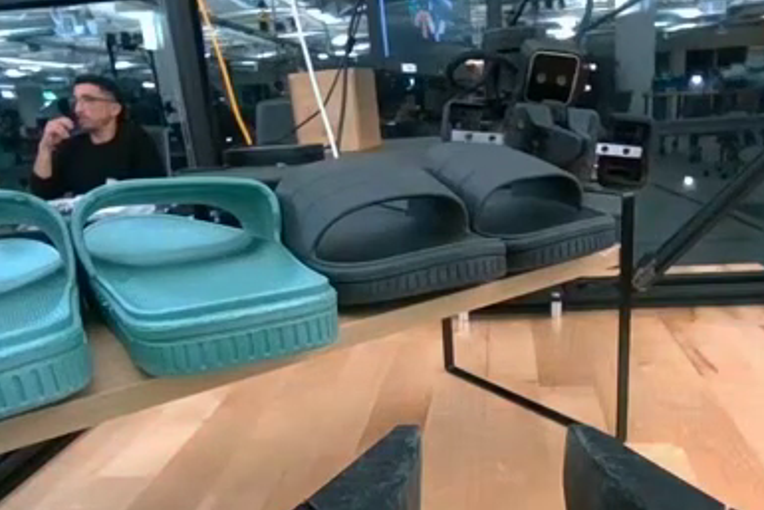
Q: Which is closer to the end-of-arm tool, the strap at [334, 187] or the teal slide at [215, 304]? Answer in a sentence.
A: From the fingertips, the nearer of the strap at [334, 187] and the teal slide at [215, 304] is the teal slide.
